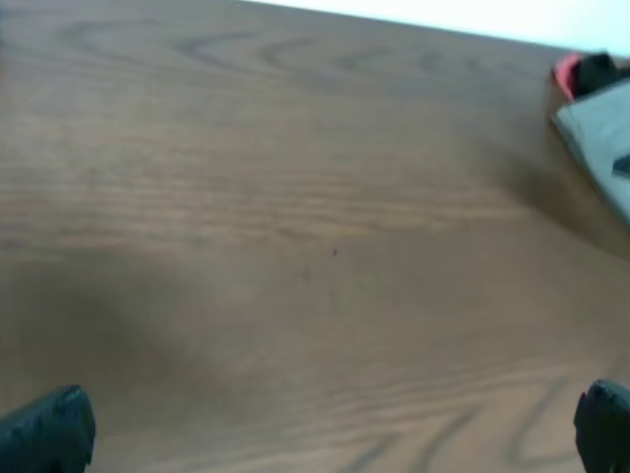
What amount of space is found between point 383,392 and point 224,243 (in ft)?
0.579

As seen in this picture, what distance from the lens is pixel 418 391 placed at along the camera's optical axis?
16.49 inches

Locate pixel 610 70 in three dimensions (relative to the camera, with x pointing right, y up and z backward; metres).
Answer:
(0.462, 0.259, -0.777)

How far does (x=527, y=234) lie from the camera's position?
0.576 metres

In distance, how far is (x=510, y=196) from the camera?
23.81 inches

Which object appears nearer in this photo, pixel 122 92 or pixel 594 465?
pixel 594 465

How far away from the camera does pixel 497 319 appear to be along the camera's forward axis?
19.33 inches

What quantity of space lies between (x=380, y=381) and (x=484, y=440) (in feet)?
0.326

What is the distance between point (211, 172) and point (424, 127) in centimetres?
28.1

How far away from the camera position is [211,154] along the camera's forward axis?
0.482 meters

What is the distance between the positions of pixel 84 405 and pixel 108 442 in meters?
0.266

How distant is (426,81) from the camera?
676mm

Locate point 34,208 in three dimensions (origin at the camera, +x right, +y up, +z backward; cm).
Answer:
(-21.0, 2.1, -39.3)

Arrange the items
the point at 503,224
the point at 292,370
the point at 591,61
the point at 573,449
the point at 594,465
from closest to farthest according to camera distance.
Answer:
the point at 594,465 → the point at 292,370 → the point at 573,449 → the point at 503,224 → the point at 591,61

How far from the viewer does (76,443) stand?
9.2cm

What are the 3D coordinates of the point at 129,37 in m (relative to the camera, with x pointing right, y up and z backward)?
(-0.189, 0.203, -0.529)

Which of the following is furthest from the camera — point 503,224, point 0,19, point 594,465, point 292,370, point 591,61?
point 591,61

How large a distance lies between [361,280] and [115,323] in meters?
0.205

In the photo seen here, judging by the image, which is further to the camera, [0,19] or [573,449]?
[0,19]

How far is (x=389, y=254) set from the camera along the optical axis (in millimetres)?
489

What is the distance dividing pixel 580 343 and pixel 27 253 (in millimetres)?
502

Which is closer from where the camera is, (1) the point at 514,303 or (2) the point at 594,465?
(2) the point at 594,465

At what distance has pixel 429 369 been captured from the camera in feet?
1.424
